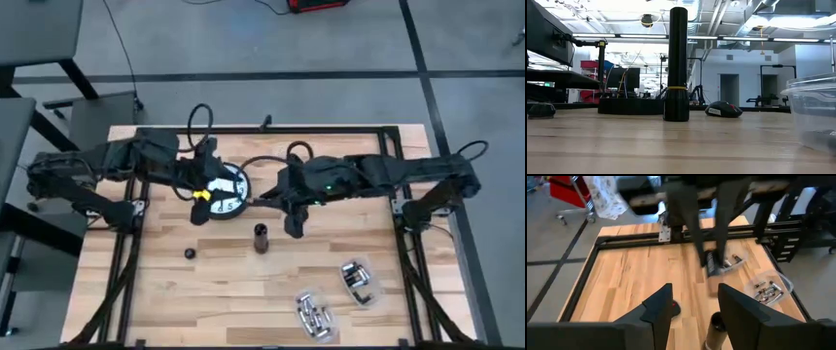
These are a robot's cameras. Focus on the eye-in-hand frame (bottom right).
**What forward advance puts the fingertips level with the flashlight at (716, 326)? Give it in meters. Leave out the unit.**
0.127

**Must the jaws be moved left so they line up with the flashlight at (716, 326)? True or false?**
false

